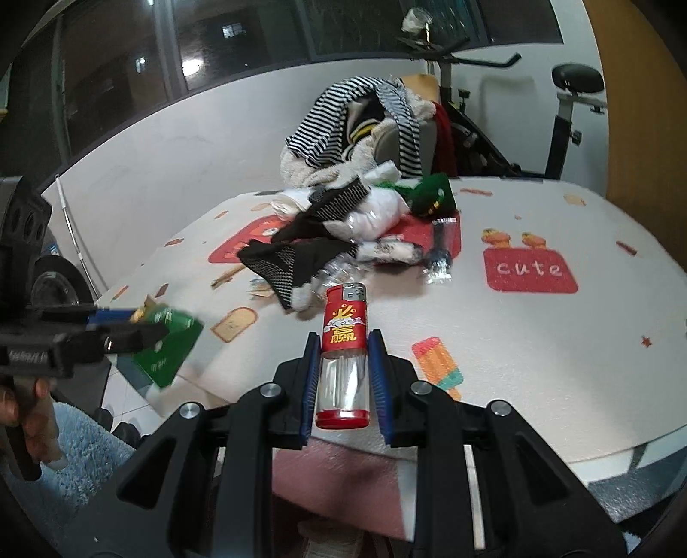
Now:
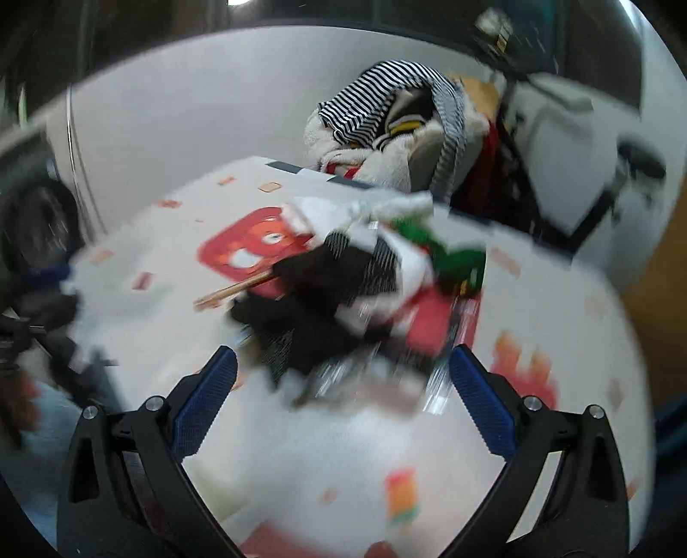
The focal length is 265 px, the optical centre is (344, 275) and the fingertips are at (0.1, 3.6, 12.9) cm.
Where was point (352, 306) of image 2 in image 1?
[336, 221]
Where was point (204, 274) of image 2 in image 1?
[216, 268]
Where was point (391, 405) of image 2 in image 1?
[398, 292]
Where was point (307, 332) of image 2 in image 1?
[303, 250]
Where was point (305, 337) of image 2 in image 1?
[302, 254]
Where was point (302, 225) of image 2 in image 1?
[290, 208]
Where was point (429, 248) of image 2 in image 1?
[397, 190]
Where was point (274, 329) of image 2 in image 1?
[276, 260]
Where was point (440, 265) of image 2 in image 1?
[410, 198]
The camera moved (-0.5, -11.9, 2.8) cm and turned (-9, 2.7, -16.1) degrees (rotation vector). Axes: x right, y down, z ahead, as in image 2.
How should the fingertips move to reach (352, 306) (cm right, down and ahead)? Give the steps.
Match in image 1: (336, 221)
Lens distortion: small
Without the rotation = (336, 221) rotated by (9, -2.7, 16.1) degrees = (345, 174)
Disparity in y = 174 - 306 = -132 px
Pixels from centre = 174 - 275 = -101 px
Depth = (focal length * move down - pixels from centre * move ahead) / disparity = (265 * (-11.9) - (-101) * 2.8) / (-132) = (-3153.5 - (-282.8)) / (-132) = -2870.7 / (-132) = 21.7 cm
Right of the camera = (x - centre x) * depth / focal length = (352 - 344) * 21.7 / 265 = 0.7 cm
Down from the camera = (y - centre y) * depth / focal length = (306 - 275) * 21.7 / 265 = 2.5 cm
From the fingertips = (right, down, depth) - fingertips = (0.7, 2.5, 21.7) - (0.1, 3.6, 12.9) = (0.6, -1.1, 8.8) cm
Would closing now pinch that exact spot? no
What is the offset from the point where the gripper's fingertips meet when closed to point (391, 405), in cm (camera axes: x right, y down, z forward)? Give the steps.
Match in image 1: (398, 292)
Lens distortion: too large to triangulate
Depth: about 20.1 cm
Right of the camera: about 4.0 cm
Down from the camera: about 11.0 cm
From the fingertips = (right, down, depth) - fingertips = (4.0, 11.0, 20.1) - (0.1, 3.6, 12.9) = (3.9, 7.4, 7.2) cm
Would closing now pinch that exact spot? no
